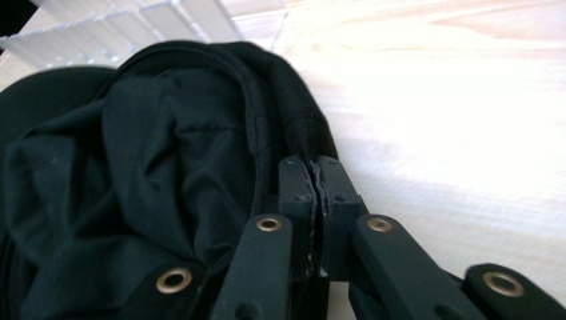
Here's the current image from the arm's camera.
depth of point (369, 226)
Roughly 7.1 cm.
distance point (338, 87) and point (565, 175)
roughly 12.0 cm
What is the true 3D distance from point (453, 180) to point (542, 198)?
3.4 cm or so.
Can you estimate how far point (346, 99) is from point (369, 226)?
It's about 12.7 cm.
